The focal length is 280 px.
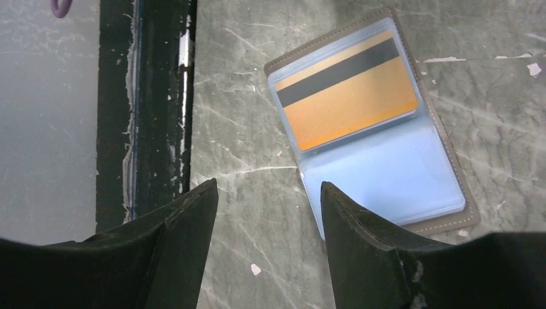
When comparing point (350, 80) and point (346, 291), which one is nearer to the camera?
point (346, 291)

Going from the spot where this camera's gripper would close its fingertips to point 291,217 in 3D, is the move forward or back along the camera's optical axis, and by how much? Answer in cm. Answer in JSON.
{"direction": "forward", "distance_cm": 8.0}

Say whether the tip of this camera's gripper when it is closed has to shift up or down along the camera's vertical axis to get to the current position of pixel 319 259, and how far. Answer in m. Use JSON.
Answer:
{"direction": "down", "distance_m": 0.066}

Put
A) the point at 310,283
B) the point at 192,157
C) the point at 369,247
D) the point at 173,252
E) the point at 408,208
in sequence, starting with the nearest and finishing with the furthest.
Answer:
the point at 369,247 → the point at 173,252 → the point at 408,208 → the point at 310,283 → the point at 192,157

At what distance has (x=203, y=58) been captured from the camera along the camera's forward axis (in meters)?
0.259

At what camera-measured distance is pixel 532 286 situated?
3.0 centimetres

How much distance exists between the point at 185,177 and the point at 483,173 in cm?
24.0

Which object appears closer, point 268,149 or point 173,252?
point 173,252

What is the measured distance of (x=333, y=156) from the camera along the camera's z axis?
200 millimetres

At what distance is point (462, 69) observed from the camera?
18.4cm

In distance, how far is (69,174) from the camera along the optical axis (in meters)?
0.325

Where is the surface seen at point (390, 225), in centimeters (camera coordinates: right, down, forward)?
(3.5, 2.3, 8.7)

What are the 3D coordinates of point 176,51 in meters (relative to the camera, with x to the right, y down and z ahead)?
(-0.098, -0.099, 0.269)

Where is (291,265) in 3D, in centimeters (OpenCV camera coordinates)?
(1.1, 9.3, 23.0)

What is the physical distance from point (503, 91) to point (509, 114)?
1.5 cm

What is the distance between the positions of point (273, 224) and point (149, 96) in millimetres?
179

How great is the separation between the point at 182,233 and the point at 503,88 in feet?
0.673

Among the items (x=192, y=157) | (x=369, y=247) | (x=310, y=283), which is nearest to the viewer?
(x=369, y=247)

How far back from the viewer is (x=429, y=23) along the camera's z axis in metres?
0.190

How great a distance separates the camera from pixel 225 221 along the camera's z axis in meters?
0.252

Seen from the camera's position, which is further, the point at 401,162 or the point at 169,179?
the point at 169,179

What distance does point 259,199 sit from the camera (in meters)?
0.240

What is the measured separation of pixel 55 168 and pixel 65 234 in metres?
0.080

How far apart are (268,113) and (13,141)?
368 mm

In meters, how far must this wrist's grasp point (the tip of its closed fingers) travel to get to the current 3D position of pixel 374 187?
0.081

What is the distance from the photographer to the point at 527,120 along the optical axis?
0.172 meters

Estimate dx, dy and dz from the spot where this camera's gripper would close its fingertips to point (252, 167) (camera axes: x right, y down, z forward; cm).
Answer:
(-1.7, -0.7, 9.2)
